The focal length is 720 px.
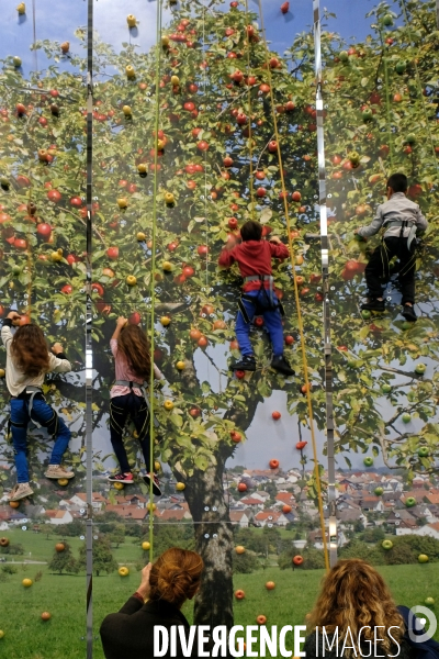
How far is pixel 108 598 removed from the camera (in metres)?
3.56

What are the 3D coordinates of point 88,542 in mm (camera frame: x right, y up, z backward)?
(-658, -1066, -3613)

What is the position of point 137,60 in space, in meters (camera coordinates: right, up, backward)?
(-0.46, 1.52, -4.09)

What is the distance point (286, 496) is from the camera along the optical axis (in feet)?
12.2

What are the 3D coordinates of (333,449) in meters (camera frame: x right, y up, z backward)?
(0.59, -0.62, -3.74)

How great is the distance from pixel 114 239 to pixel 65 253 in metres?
0.28

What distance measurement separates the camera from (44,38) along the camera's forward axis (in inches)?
161

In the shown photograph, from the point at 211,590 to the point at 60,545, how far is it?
2.59ft

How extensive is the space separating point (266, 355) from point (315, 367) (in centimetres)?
27

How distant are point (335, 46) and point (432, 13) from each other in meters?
0.60

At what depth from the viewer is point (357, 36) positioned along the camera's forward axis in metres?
4.14

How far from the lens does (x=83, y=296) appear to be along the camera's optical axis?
382cm

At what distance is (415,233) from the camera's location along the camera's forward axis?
3.80 meters

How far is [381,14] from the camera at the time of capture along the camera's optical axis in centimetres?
415

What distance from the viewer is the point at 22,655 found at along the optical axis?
3451mm

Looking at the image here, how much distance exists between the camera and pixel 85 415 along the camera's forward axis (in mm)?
3760

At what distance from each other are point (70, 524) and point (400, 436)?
5.80 ft

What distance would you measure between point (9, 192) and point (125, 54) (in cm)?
103
